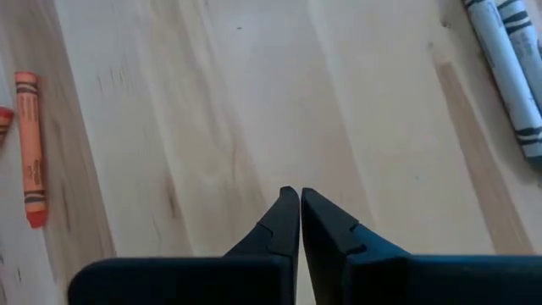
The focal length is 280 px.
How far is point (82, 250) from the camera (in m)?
0.15
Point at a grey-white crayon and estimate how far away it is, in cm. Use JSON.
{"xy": [486, 20], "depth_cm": 11.1}
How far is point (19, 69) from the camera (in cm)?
16.1
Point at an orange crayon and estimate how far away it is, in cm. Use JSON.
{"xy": [25, 77], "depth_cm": 15.6}
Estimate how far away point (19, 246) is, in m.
0.16
